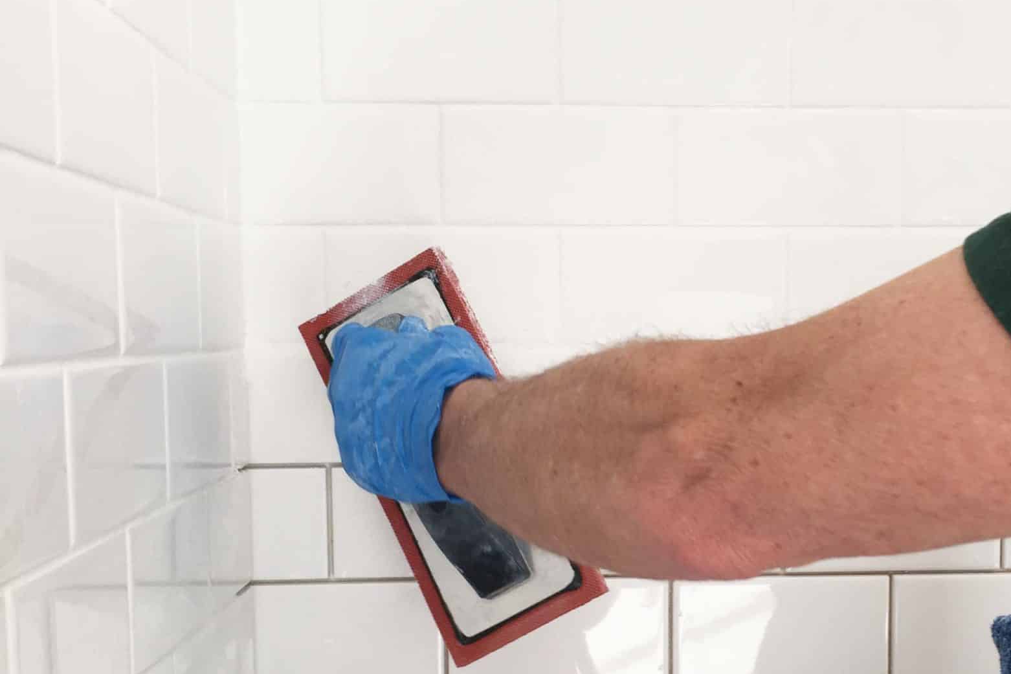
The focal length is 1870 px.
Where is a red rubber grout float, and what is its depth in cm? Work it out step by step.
Location: (457, 535)
Edge pixels: (378, 280), (511, 641)
Apparent size = sqrt((511 - 378)^2 + (641 - 280)^2) = 385 px
True size ≈ 25.2 cm
Depth = focal length * true size / apparent size = 1870 * 25.2 / 385 = 122.4 cm
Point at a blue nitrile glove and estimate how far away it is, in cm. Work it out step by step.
Location: (398, 403)
Edge pixels: (380, 497), (413, 318)
Apparent size = sqrt((413 - 380)^2 + (497 - 318)^2) = 182 px
True size ≈ 10.5 cm
Depth = focal length * true size / apparent size = 1870 * 10.5 / 182 = 107.9 cm
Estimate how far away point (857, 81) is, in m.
1.258
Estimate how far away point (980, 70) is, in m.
1.266
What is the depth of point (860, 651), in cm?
128.4
